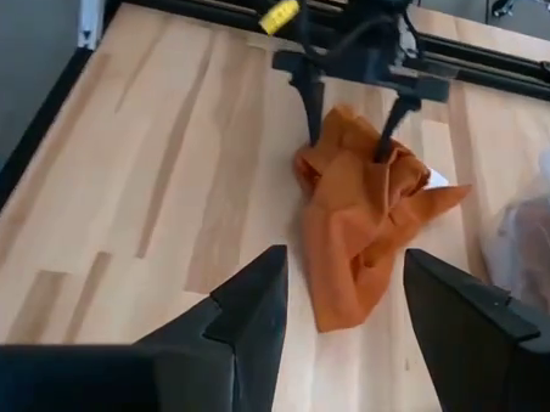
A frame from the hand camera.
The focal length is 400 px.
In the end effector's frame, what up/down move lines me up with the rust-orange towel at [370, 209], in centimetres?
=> down 9.7 centimetres
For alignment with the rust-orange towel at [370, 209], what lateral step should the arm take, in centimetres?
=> right 4.8 centimetres
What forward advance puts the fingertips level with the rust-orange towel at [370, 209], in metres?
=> about 0.269 metres
